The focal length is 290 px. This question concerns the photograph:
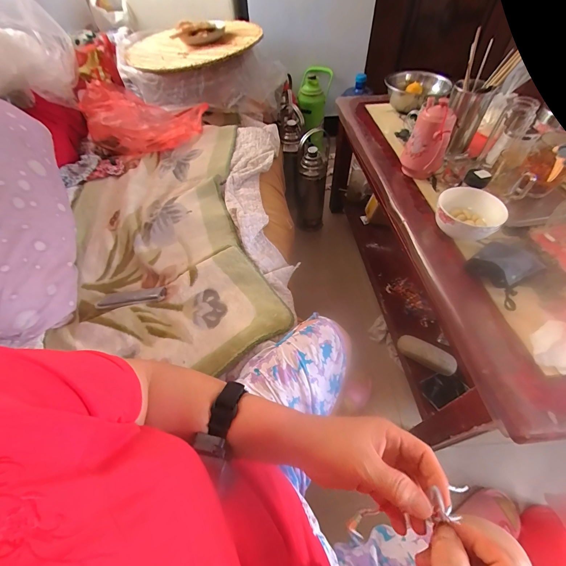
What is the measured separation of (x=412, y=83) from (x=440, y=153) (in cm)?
54.6

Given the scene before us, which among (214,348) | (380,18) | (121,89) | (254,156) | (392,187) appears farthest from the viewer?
(380,18)

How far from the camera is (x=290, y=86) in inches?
56.86

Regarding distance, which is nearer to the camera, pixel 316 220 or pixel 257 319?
pixel 257 319

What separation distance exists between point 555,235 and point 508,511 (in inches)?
26.49

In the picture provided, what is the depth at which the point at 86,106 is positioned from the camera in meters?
0.922

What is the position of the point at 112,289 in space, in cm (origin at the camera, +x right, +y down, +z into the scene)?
(-42.2, 1.7, 71.8)

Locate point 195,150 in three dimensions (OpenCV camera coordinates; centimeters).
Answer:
(-27.5, -41.8, 91.2)

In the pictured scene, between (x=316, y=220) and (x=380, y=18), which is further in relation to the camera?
(x=380, y=18)

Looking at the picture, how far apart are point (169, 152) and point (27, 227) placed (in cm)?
47.6

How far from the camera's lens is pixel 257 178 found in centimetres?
85.1

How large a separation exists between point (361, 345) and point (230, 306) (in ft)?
1.865

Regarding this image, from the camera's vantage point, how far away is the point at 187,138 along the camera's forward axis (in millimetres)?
970

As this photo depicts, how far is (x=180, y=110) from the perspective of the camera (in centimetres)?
100.9

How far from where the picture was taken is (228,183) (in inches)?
32.82

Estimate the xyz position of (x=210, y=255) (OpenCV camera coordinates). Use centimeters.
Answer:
(-17.2, -6.5, 69.2)

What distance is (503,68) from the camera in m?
0.732

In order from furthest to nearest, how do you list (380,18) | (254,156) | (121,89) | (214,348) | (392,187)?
(380,18) > (121,89) > (254,156) > (392,187) > (214,348)

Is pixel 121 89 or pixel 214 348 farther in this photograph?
pixel 121 89

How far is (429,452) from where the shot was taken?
25.7 cm

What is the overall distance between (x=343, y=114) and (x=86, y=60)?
897 millimetres

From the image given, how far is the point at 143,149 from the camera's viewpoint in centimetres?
93.3

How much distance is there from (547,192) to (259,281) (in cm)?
73.6
